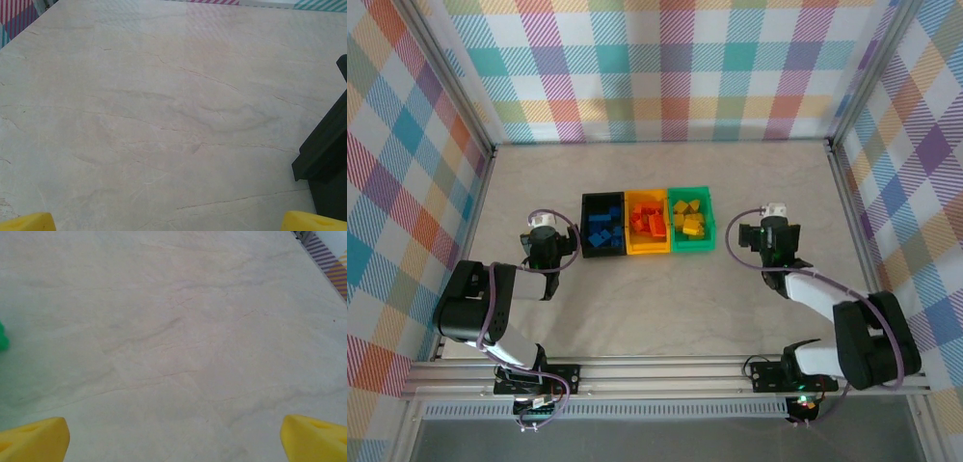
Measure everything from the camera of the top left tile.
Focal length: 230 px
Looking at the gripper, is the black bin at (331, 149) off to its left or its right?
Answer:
right
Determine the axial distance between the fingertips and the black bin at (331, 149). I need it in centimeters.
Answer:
3.9
